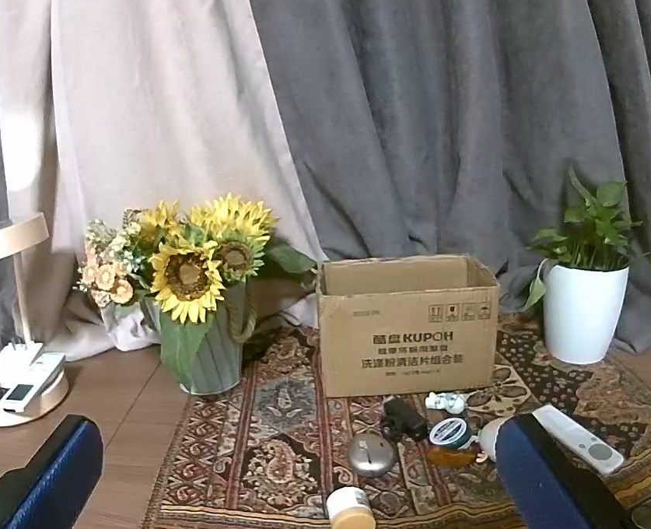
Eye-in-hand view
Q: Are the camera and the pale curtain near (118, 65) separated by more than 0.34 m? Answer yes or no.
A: yes
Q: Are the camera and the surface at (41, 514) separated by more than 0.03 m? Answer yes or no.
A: yes
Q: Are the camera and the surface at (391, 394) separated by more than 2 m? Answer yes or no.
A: no
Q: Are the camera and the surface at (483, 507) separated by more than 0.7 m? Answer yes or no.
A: no
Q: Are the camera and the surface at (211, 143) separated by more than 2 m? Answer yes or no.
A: no
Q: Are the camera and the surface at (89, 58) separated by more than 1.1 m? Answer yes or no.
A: no
